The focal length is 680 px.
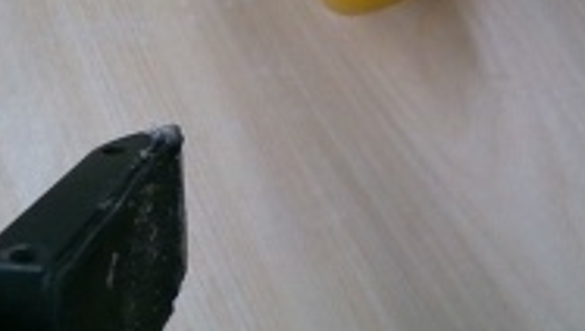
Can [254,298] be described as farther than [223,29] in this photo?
No

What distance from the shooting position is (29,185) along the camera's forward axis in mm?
220

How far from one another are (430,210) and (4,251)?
148 mm

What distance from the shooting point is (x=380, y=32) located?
0.712ft

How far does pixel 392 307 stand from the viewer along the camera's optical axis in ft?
0.639

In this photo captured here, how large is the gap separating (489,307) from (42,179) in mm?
140

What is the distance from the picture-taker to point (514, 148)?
7.92 inches

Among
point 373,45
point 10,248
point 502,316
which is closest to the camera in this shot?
point 10,248

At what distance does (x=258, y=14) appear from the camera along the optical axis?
0.737 ft

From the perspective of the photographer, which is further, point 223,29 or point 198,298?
point 223,29

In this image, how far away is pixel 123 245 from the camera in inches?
3.15

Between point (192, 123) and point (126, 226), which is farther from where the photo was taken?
point (192, 123)

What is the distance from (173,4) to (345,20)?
58mm

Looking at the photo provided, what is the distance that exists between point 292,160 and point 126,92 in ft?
0.193

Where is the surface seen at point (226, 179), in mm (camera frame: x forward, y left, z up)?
(211, 19, -4)

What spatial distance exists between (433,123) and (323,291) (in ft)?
0.198

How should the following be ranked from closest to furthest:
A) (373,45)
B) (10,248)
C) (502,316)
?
1. (10,248)
2. (502,316)
3. (373,45)

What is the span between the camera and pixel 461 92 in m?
0.208

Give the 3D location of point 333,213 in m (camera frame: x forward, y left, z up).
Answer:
(0.204, -0.013, -0.014)

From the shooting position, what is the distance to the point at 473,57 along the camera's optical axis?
0.210m

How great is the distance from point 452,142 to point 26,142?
0.437 ft

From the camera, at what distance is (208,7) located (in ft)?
0.748

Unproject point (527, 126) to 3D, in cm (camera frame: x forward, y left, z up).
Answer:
(20.2, -7.2, 1.2)
